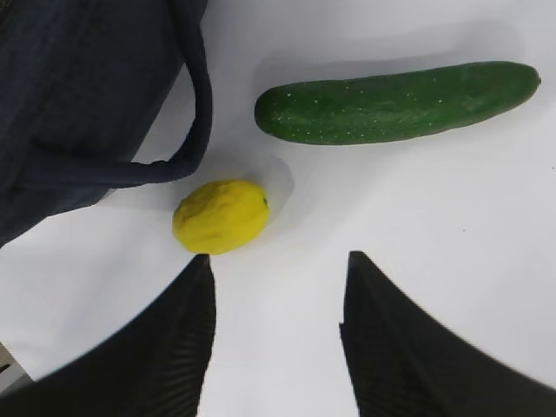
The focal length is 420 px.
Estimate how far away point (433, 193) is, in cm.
29.2
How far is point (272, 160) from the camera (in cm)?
31.6
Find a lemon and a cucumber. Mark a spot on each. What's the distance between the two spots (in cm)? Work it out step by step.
Lemon: at (224, 213), depth ≈ 27.4 cm
Cucumber: at (412, 104), depth ≈ 25.8 cm
Gap across the image ≈ 13.3 cm
Depth gap = 27.4 - 25.8 = 1.6 cm
Straight-line distance = √(gap across the image² + depth gap²) = √(13.3² + 1.6²) = 13.4 cm
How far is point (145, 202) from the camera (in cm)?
33.3
